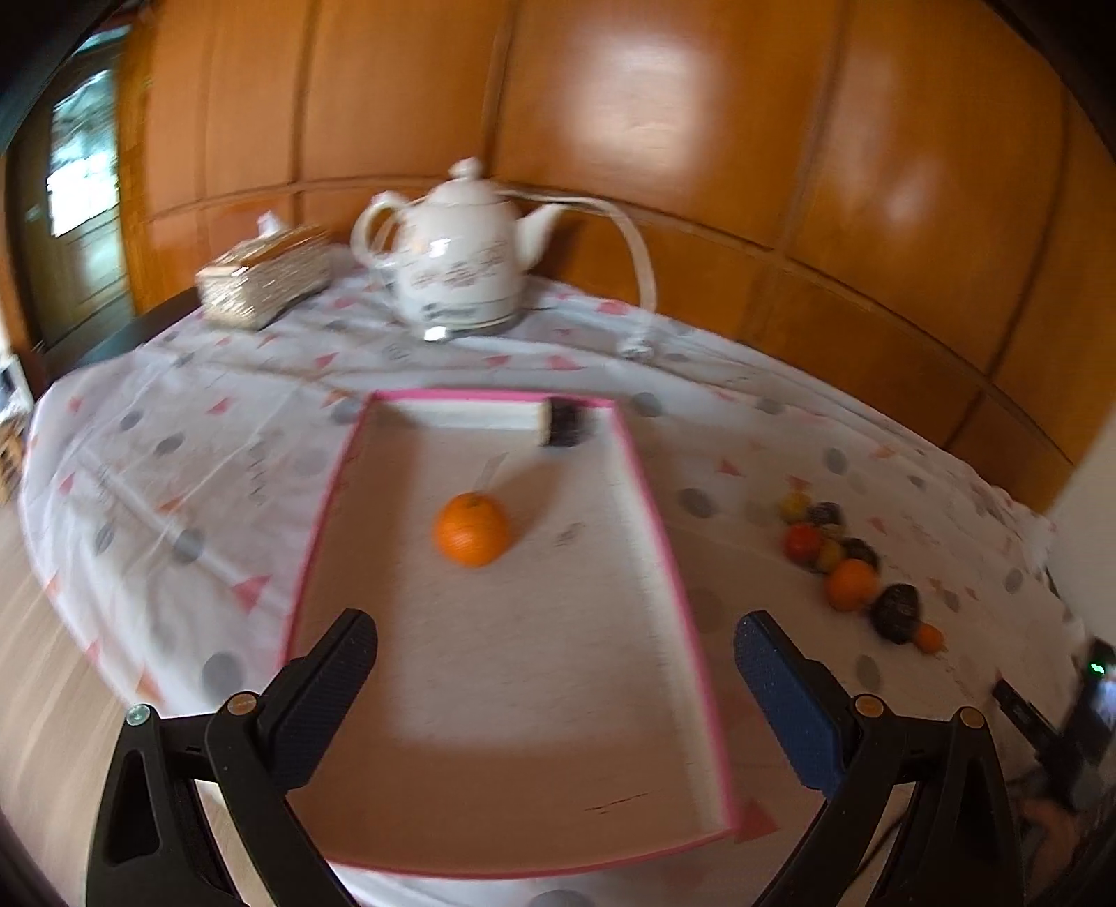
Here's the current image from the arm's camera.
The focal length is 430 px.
Input: Measuring each object's horizontal distance from the right edge of the image, which is closer, the red tomato @ (803, 540) or the white kettle?
Output: the red tomato
Input: In a camera frame with z pointing forward, is the z-offset from the white kettle to the large round orange @ (471, 527) negative or positive?
Output: negative
Input: Suppose the picture is shown in a mirror. Does the silver tissue box @ (245, 288) then appear on the left?
Output: no
Input: Which way, left or right in the camera's view, would the red tomato @ (803, 540) move if kicked on the side turned toward the white kettle?
Output: right
